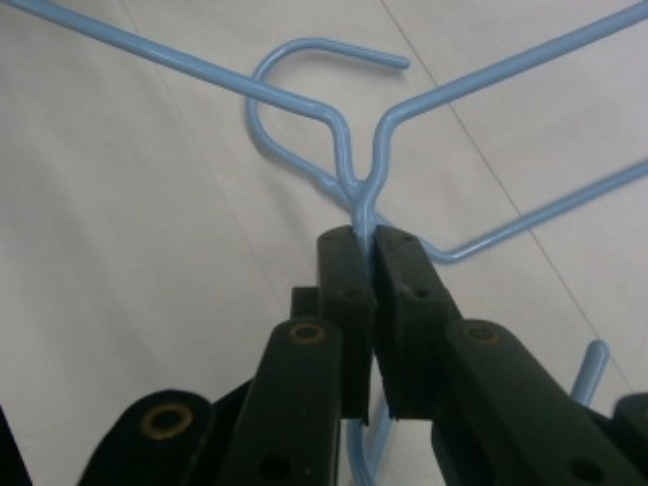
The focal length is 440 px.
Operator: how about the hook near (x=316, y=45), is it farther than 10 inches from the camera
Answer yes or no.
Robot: no
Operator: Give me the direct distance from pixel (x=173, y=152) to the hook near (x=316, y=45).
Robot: 2.7 inches
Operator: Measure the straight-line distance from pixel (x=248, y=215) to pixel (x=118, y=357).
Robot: 2.8 inches
